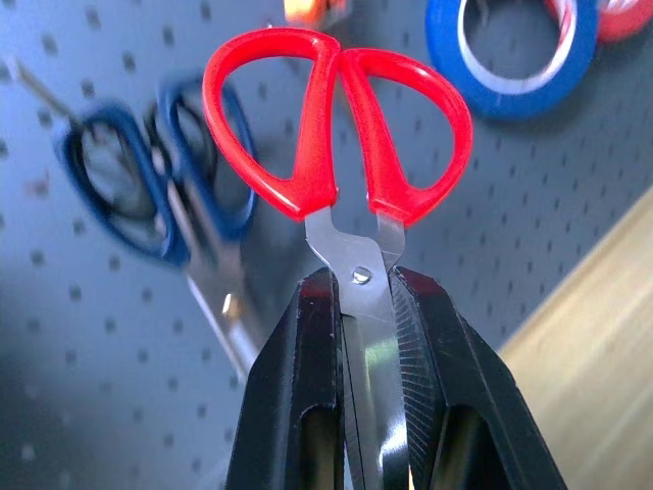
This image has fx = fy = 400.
distance from the point at [518, 221] to the pivot at [359, 275]? No need to be exact.

28 cm

At what distance from the camera does the pivot at [359, 275] appear? No need to be exact.

9 cm

Please estimate how far the point at [88, 238] lies from the point at [545, 411]. No need to be exact.

32 cm

